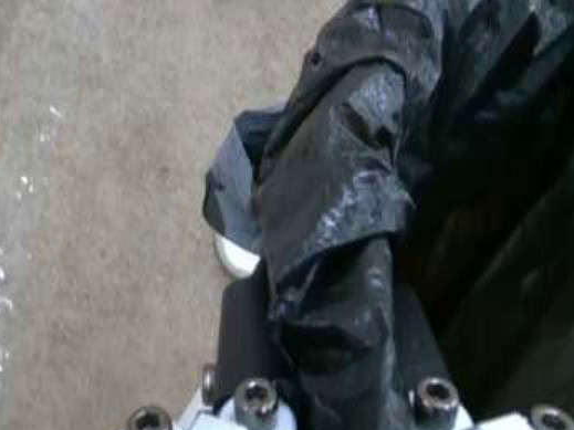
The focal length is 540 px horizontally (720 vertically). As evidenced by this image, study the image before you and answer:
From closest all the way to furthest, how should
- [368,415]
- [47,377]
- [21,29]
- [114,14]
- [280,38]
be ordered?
[368,415]
[47,377]
[21,29]
[114,14]
[280,38]

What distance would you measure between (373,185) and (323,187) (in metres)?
0.010

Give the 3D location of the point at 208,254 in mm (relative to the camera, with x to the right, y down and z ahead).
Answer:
(-85, 33, 582)

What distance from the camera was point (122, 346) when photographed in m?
0.492

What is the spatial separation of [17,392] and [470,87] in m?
0.418

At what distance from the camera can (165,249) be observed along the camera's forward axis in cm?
56.3

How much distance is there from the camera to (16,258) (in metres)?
0.495

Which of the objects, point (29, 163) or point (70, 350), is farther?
point (29, 163)

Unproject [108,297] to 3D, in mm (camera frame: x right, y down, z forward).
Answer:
(-171, 60, 511)

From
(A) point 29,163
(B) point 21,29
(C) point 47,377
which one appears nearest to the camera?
(C) point 47,377

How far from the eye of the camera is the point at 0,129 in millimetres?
558

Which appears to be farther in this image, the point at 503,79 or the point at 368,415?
the point at 503,79

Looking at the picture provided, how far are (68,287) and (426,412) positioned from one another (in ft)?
1.522

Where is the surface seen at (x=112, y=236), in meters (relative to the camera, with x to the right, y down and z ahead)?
(-0.179, 0.016, 0.547)

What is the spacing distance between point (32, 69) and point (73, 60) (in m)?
0.049

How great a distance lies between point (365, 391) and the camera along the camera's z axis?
97 mm

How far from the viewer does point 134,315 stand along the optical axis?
51.2 centimetres

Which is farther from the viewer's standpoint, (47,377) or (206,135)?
(206,135)

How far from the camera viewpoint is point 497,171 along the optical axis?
0.187 m

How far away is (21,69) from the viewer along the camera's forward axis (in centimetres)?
60.9

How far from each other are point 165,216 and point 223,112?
0.162 meters

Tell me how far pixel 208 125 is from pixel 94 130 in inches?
5.49

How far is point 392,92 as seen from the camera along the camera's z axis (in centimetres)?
12.4
